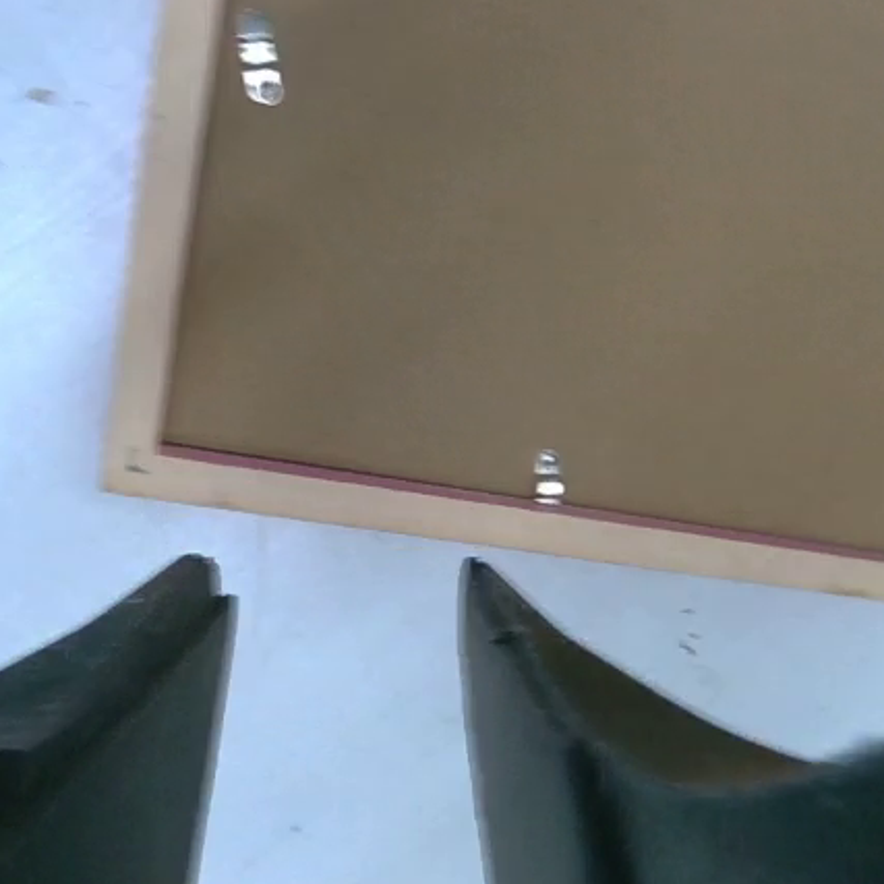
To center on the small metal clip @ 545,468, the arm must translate right.
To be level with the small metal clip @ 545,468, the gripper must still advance 12 centimeters.
